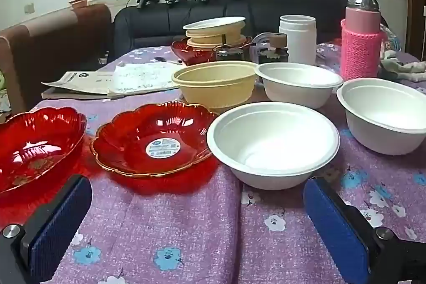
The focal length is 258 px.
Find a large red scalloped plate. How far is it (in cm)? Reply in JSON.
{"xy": [24, 155], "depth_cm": 31.9}
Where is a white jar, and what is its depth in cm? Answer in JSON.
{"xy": [299, 38], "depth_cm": 49.7}
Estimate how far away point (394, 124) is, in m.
0.290
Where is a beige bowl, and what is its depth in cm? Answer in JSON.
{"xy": [215, 84], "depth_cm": 34.3}
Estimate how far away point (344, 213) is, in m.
0.075
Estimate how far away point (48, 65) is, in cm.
134.3
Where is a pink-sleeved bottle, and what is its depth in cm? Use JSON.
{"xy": [361, 40], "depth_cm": 36.4}
